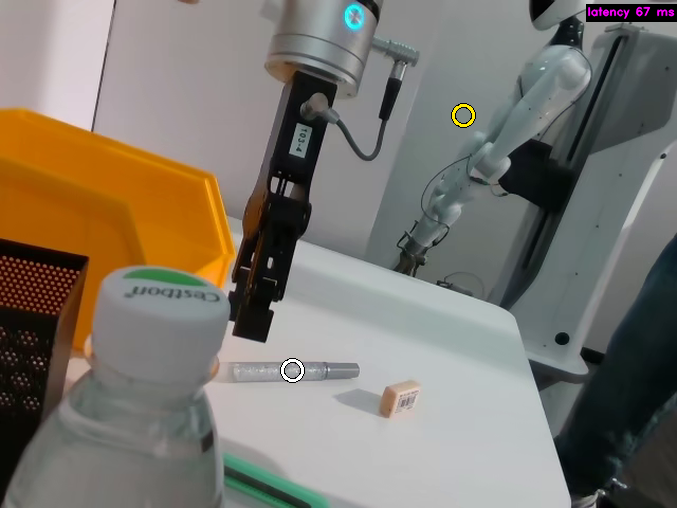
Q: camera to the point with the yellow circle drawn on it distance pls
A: Its depth is about 89.6 inches.
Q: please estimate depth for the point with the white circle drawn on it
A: Close to 19.3 inches.
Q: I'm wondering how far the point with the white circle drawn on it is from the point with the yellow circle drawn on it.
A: About 76.5 inches apart.
